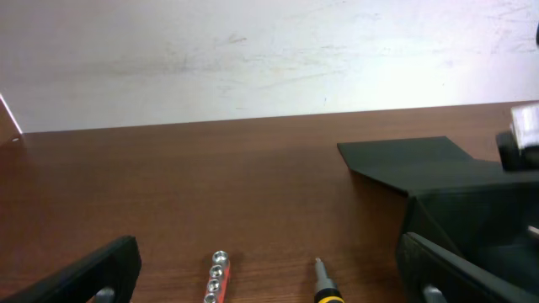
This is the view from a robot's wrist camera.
Operator: Compute the lateral displacement of the screwdriver from the center of the fingertips.
(A) right 50 millimeters
(B) left 50 millimeters
Robot: (A)
Operator: Robot, how far up or down in your own frame do you need to shift to line up with the screwdriver?
(A) down 140 millimeters
(B) up 140 millimeters
Robot: (A)
Operator: In gripper-forward terms, how far away is the screwdriver from the tips?
(A) 470 millimeters
(B) 97 millimeters
(C) 1031 millimeters
(D) 214 millimeters
Robot: (B)
